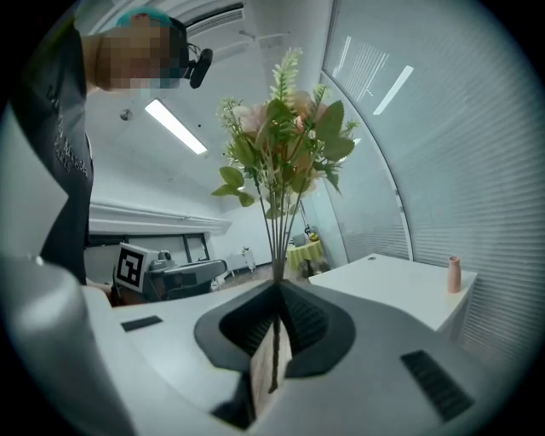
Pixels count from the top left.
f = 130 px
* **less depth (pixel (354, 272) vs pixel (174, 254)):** pixel (354, 272)
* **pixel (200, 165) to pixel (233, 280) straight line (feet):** 11
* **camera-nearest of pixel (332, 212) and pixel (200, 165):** pixel (332, 212)
